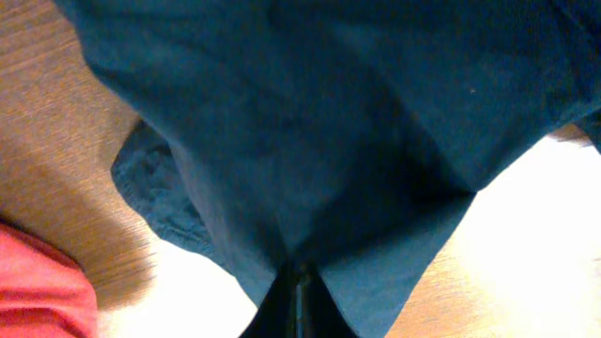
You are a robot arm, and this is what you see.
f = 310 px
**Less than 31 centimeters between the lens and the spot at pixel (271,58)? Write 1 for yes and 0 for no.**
1

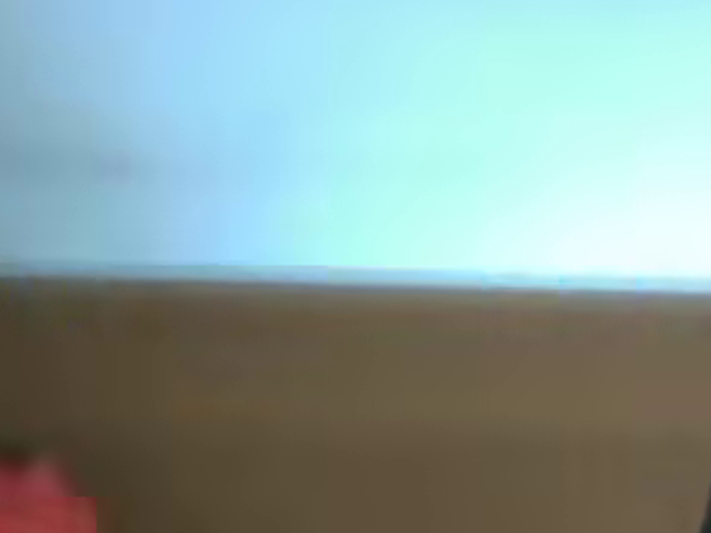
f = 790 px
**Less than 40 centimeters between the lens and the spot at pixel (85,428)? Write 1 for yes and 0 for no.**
0

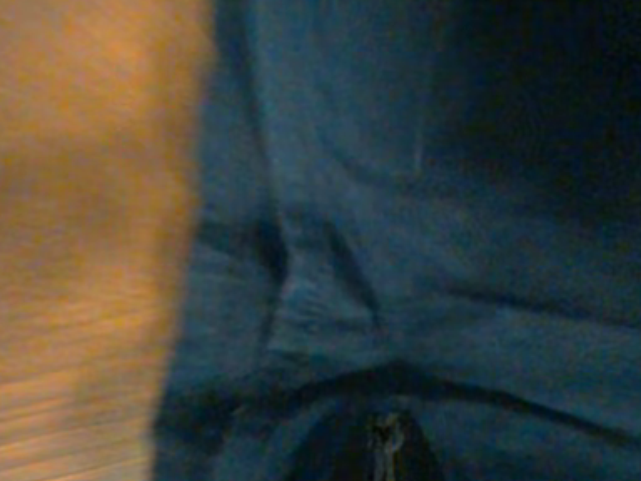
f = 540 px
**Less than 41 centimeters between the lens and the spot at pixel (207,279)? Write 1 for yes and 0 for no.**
1

